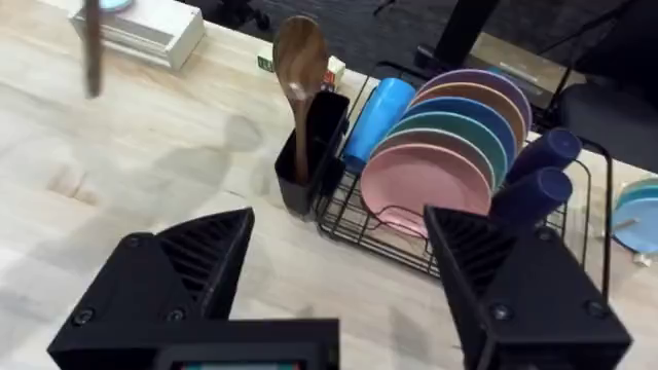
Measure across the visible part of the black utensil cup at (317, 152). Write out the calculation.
Physical size: about 17.6 cm
Edge pixels: (287, 208), (347, 98)
Size in the image = sqrt((347 - 287)^2 + (208 - 98)^2) = 125 px
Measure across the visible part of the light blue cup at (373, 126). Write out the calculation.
Physical size: about 16.4 cm
Edge pixels: (347, 169), (402, 81)
Size in the image = sqrt((402 - 347)^2 + (169 - 81)^2) = 104 px
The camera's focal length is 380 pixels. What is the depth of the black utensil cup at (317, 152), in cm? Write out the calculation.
Distance from the camera = focal length * physical size / size in the image = 380 * 17.6 / 125 = 53.5 cm
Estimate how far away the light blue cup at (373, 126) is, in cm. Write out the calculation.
Distance from the camera = focal length * physical size / size in the image = 380 * 16.4 / 104 = 59.9 cm
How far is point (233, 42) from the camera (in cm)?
71.3
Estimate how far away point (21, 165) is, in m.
0.554
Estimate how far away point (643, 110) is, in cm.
135.8
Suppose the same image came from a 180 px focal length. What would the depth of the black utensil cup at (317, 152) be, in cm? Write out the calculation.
Distance from the camera = focal length * physical size / size in the image = 180 * 17.6 / 125 = 25.3 cm
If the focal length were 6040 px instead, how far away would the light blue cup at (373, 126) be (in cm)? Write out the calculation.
Distance from the camera = focal length * physical size / size in the image = 6040 * 16.4 / 104 = 952.5 cm
